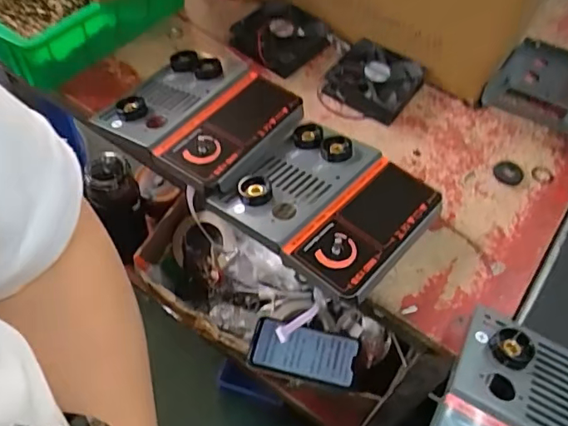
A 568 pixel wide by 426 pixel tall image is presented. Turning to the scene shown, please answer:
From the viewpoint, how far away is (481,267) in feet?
1.696

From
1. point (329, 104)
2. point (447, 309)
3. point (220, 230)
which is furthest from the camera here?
point (220, 230)

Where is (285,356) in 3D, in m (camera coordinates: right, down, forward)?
(0.002, 0.207, 0.783)

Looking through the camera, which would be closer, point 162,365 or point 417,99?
point 417,99

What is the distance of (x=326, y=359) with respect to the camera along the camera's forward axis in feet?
2.568

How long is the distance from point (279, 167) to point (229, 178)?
0.055 m

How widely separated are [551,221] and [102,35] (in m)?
0.533

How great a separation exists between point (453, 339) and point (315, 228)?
15.5cm

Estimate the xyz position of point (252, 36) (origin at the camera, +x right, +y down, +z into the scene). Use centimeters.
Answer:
(-3.8, -21.2, 65.0)

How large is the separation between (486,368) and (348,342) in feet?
1.313

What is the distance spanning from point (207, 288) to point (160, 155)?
1.401 feet

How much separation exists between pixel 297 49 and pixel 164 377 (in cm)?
75.7

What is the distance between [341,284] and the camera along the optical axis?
1.481 feet

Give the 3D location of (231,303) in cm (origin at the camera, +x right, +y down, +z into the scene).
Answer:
(-8.9, 15.3, 92.0)

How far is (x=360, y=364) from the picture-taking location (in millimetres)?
788

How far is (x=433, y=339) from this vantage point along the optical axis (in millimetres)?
476

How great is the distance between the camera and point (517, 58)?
0.693 metres

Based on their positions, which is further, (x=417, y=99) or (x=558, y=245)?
(x=417, y=99)

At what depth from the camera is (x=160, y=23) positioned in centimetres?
67.7

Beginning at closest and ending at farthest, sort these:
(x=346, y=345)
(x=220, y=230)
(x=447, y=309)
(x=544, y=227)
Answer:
(x=447, y=309), (x=544, y=227), (x=346, y=345), (x=220, y=230)

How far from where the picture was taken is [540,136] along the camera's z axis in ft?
2.023

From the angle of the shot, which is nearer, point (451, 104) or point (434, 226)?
point (434, 226)

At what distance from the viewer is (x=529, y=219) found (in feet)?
1.803
